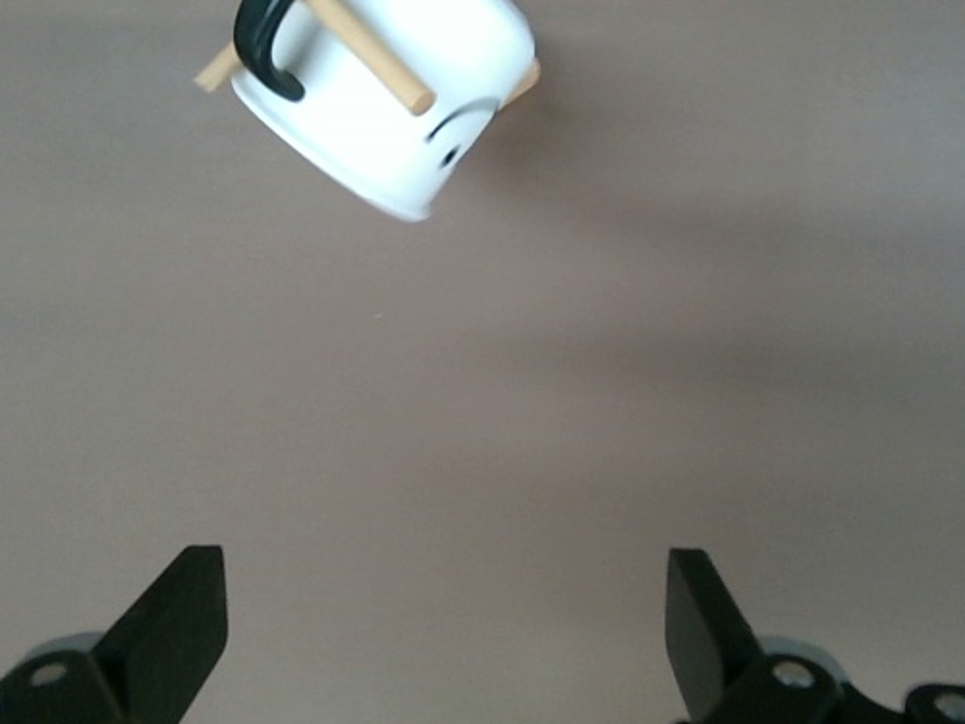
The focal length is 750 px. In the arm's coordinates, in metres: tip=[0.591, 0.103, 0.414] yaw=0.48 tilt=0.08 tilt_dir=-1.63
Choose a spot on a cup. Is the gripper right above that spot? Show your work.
Cup: pixel (444, 24)
Going straight down, the gripper lands at: (504, 300)
Offset right in the image ≈ -0.009 m
Offset up in the image ≈ 0.143 m
Image right, in the arm's axes = (cos(yaw), sin(yaw)) = (cos(0.48), sin(0.48)) = (0.887, 0.462)
Image up, in the arm's axes = (-sin(yaw), cos(yaw)) = (-0.462, 0.887)
Move = offset right · image right + offset up · image up = -0.009 · (0.887, 0.462) + 0.143 · (-0.462, 0.887) = (-0.074, 0.123) m
Target = tip + move = (0.591, 0.103) + (-0.074, 0.123) = (0.517, 0.226) m
Distance to move = √((-0.074)² + 0.123²) = 0.144 m
Lined up (within 0.02 m)? 0.144 ≥ 0.02, so no
